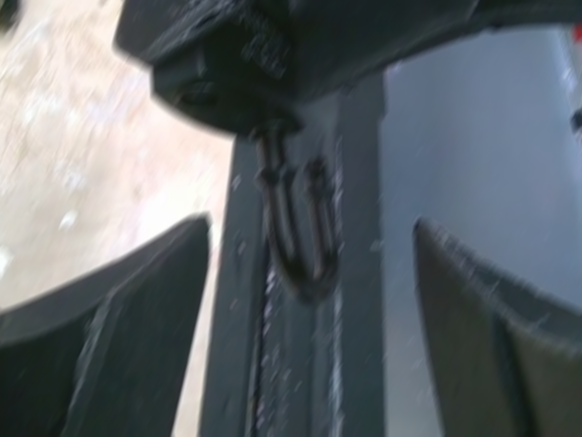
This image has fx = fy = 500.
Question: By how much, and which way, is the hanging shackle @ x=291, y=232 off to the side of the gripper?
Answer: I'd say 5 mm left.

